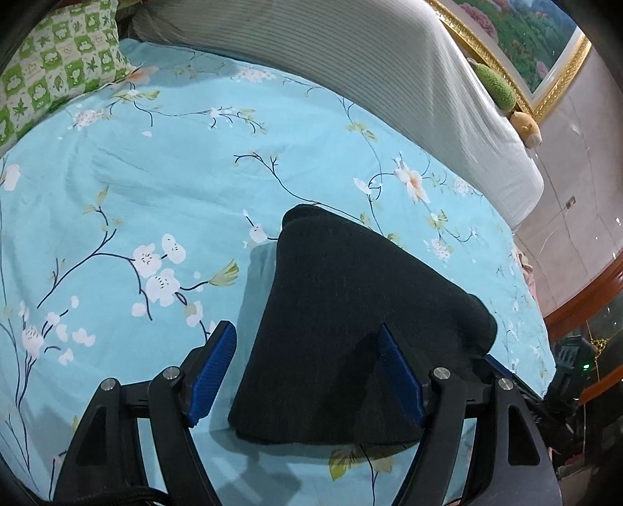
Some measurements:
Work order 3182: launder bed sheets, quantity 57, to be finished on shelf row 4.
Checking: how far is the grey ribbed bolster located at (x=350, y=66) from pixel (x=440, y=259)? 42.1 cm
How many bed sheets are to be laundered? The work order calls for 57 bed sheets to be laundered.
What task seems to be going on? The gripper seems to be folding or handling a dark piece of cloth on a bed.
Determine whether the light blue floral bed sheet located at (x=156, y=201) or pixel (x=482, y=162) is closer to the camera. The light blue floral bed sheet located at (x=156, y=201)
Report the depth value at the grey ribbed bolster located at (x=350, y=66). 37.1 cm
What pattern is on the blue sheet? White flowers on thin branches
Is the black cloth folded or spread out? The black cloth is folded into a compact shape.
